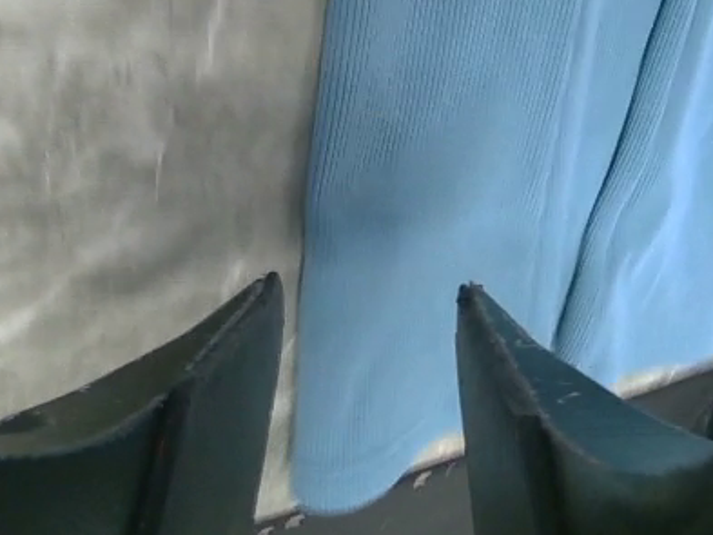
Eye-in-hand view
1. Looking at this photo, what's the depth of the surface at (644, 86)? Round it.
About 23 cm.
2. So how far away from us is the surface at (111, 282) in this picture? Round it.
The depth is 17 cm.
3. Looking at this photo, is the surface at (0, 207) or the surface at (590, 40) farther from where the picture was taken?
Farther: the surface at (590, 40)
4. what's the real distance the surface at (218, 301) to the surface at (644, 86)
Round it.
Just about 15 cm.
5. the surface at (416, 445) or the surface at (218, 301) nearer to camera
The closer one is the surface at (218, 301).
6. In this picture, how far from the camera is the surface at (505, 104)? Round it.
Close to 20 cm.
